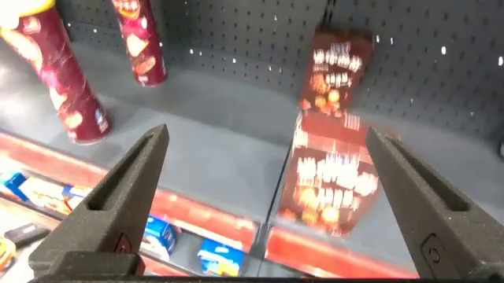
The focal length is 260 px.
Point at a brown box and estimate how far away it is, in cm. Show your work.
Pixel: (342, 46)
Edge pixels: (307, 65), (361, 76)
Size in pixels = √((361 - 307)² + (76 - 65)²) = 55 px
Actual size ≈ 9.6 cm
Distance = focal length × actual size / size in pixels = 260 × 9.6 / 55 = 45.4 cm
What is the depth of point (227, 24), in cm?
49.3
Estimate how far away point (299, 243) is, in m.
0.323
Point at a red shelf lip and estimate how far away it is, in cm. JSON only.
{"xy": [296, 251], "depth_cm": 32.4}
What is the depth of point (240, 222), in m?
0.346
